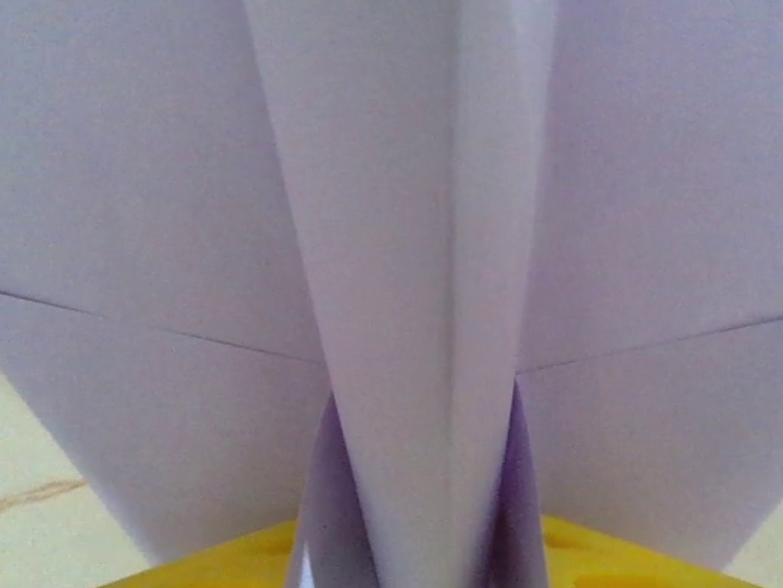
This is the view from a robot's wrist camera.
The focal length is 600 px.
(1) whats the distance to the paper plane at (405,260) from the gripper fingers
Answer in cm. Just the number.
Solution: 4.5
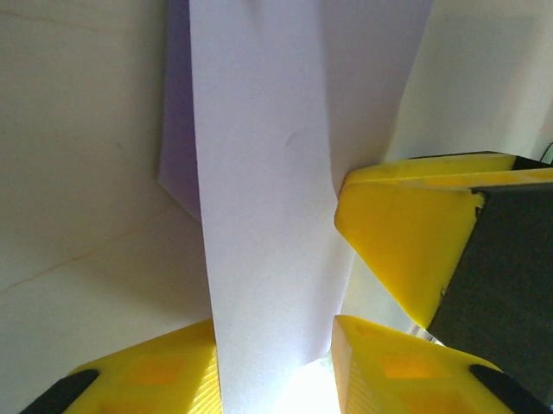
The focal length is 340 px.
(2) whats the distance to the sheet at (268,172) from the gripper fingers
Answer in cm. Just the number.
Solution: 4.5
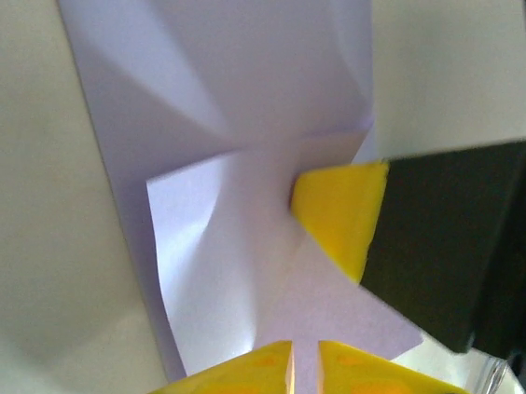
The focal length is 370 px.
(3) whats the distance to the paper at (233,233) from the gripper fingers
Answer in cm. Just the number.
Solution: 4.6
